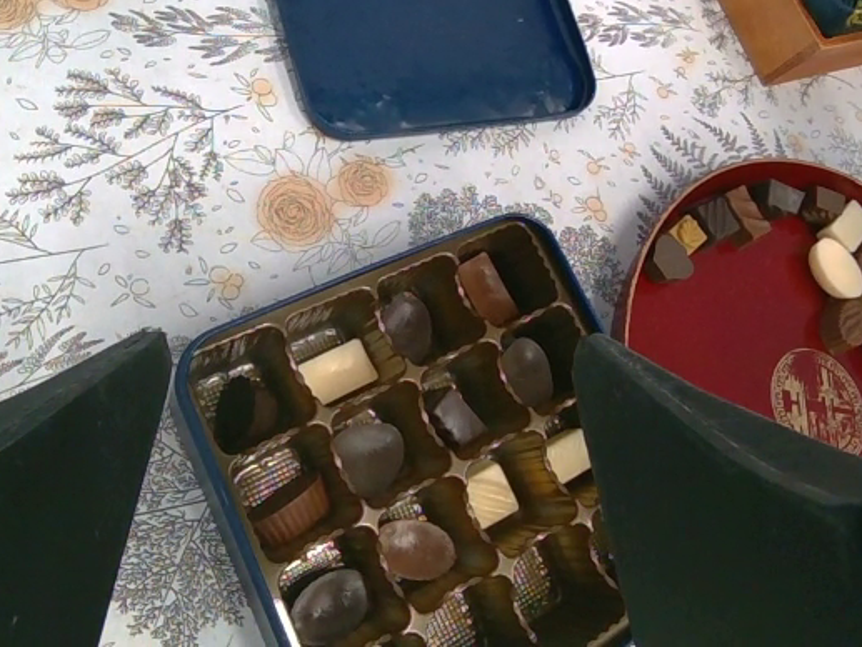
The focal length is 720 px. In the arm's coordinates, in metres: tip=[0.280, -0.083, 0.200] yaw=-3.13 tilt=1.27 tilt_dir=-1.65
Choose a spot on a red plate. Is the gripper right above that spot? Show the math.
Red plate: pixel (724, 326)
Where the gripper would land: (263, 438)
Offset right in the image: about 0.269 m
Offset up in the image: about 0.080 m
Image right, in the arm's axes = (cos(yaw), sin(yaw)) = (cos(-3.13), sin(-3.13)) = (-1.000, -0.012)
Image up, in the arm's axes = (-sin(yaw), cos(yaw)) = (0.012, -1.000)
Move = offset right * image right + offset up * image up = 0.269 * (-1.000, -0.012) + 0.080 * (0.012, -1.000) = (-0.268, -0.083) m
Target = tip + move = (0.280, -0.083) + (-0.268, -0.083) = (0.012, -0.166) m
Distance to move = sqrt((-0.268)^2 + (-0.083)^2) = 0.281 m
Lined up (within 0.02 m)? 0.281 >= 0.02, so no
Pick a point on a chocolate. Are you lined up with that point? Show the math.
Chocolate: pixel (415, 542)
Where the gripper would land: (263, 438)
Offset right in the image: about 0.072 m
Offset up in the image: about -0.039 m
Image right, in the arm's axes = (cos(yaw), sin(yaw)) = (cos(-3.13), sin(-3.13)) = (-1.000, -0.012)
Image up, in the arm's axes = (-sin(yaw), cos(yaw)) = (0.012, -1.000)
Move = offset right * image right + offset up * image up = 0.072 * (-1.000, -0.012) + (-0.039) * (0.012, -1.000) = (-0.072, 0.038) m
Target = tip + move = (0.280, -0.083) + (-0.072, 0.038) = (0.208, -0.045) m
Distance to move = sqrt((-0.072)^2 + 0.038^2) = 0.081 m
Lined up (within 0.02 m)? 0.081 >= 0.02, so no
